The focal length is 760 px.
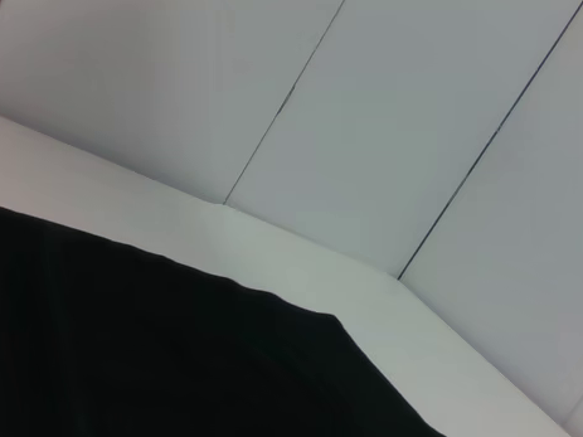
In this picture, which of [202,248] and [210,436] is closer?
[210,436]

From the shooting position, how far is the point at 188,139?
41.56 inches

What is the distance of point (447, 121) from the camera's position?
4.138 feet

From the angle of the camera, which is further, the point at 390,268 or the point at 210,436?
the point at 390,268

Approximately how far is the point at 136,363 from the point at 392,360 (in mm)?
427

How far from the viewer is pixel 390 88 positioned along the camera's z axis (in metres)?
1.18

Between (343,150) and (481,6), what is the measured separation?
30.2cm

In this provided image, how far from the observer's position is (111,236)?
746 millimetres

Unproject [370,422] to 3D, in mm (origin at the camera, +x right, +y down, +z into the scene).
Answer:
(70, 180, 672)

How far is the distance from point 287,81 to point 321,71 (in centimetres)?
5.5

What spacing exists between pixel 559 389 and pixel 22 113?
0.81m

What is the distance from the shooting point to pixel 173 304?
667mm

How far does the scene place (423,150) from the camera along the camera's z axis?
1.27m

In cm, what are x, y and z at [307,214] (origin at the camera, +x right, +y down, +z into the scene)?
(2.6, -0.6, 121.8)

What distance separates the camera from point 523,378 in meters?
1.15

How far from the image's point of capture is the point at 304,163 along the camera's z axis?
1.17 m

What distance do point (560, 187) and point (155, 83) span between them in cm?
64.5

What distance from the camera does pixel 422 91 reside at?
1.21m

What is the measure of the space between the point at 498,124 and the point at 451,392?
22.65 inches

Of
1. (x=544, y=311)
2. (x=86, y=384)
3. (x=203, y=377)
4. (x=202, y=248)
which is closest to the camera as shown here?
(x=86, y=384)

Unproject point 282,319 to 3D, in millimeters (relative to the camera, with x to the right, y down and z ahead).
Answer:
(-9, 105, 794)

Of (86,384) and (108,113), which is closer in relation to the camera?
(86,384)

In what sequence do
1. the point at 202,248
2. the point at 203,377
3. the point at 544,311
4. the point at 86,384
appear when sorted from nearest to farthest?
the point at 86,384, the point at 203,377, the point at 202,248, the point at 544,311
